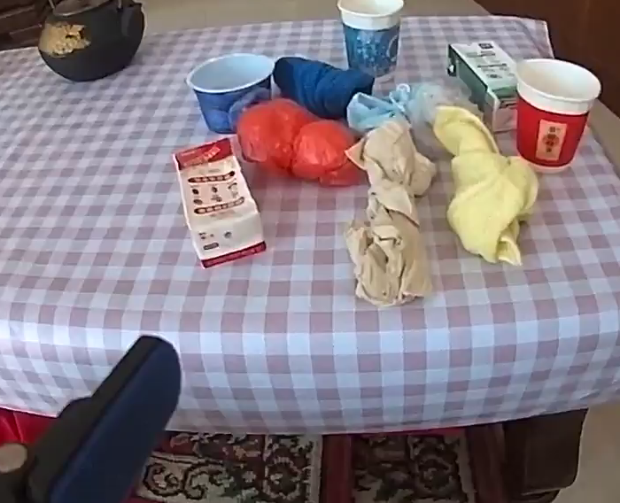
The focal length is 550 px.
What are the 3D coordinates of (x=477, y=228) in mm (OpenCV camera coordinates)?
(109, -14, 342)

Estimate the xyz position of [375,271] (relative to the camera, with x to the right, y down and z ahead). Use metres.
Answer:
(0.041, 0.013, 0.342)

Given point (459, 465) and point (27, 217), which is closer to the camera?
point (27, 217)

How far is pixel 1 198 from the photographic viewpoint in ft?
1.541

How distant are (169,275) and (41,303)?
0.342 feet

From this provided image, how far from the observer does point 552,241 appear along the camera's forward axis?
0.366 m

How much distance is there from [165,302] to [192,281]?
2.6 cm

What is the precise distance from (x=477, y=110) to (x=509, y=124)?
4.9 cm

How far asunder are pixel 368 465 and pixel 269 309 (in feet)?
1.165

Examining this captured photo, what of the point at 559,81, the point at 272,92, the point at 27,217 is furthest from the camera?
the point at 272,92

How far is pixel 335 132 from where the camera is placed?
0.417m

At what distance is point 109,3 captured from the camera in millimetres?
586

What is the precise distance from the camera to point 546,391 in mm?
360

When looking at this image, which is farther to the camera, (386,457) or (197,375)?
(386,457)

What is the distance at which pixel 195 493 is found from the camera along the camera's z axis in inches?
23.79

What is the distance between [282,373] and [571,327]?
0.621 ft

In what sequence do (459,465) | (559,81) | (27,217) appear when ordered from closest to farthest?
(559,81)
(27,217)
(459,465)

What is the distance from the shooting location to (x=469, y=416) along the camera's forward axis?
0.386 metres

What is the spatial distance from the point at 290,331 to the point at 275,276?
4.8 centimetres

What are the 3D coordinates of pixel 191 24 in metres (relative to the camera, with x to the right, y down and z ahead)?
(-0.487, -0.864, 1.951)

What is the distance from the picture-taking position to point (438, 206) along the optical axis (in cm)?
40.5

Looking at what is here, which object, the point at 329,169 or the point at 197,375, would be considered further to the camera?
the point at 329,169

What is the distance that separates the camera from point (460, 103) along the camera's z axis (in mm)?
439
